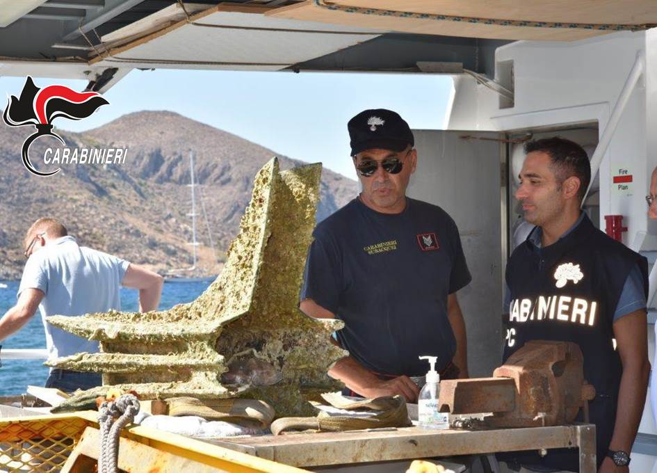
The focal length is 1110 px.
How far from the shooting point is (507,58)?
7.14 meters

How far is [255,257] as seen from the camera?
11.0 feet

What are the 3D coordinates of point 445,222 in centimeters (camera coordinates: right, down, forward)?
(52, -6, 490)

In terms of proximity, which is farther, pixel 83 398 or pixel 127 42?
pixel 127 42

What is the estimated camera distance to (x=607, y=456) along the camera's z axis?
13.1 ft

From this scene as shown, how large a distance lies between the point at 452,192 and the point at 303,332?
14.0 feet

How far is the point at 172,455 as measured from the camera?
2.56 meters

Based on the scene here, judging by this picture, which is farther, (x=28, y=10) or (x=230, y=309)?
(x=28, y=10)

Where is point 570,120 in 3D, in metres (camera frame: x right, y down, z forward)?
(1.45, -0.69, 6.62)

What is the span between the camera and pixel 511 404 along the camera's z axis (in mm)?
3459

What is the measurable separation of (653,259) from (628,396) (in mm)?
1947

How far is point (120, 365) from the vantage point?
346 centimetres

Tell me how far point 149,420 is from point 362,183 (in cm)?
184

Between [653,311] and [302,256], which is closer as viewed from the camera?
[302,256]

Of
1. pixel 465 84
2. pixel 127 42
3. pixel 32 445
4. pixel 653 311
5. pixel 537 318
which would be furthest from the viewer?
pixel 465 84

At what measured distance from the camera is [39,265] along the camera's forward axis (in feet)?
22.3

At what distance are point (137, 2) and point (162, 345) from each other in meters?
2.95

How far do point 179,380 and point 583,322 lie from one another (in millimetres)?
1552

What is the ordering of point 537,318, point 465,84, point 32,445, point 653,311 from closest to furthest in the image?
1. point 32,445
2. point 537,318
3. point 653,311
4. point 465,84

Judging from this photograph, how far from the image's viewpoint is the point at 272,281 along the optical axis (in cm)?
344

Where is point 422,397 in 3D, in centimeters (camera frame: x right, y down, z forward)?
(30, 51, 350)

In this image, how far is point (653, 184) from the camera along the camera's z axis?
399 cm

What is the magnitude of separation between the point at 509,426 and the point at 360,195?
1698mm
